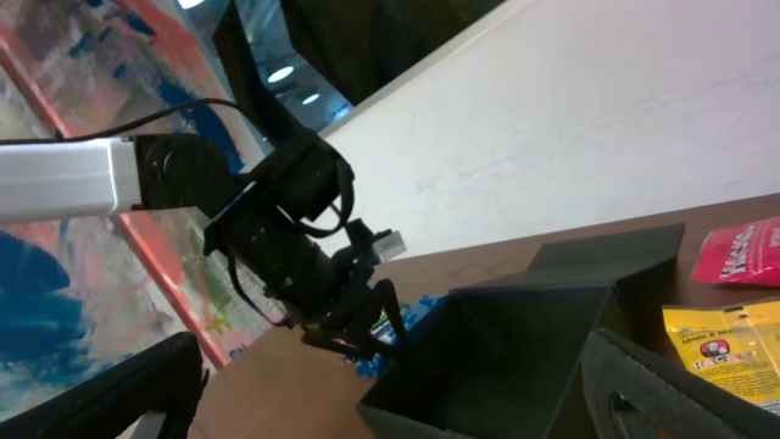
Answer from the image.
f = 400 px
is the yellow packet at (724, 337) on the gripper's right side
yes
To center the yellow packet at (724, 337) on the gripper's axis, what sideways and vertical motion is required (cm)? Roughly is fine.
right: 25 centimeters; down: 13 centimeters
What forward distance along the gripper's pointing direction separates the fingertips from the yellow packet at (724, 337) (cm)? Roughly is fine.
16 centimeters
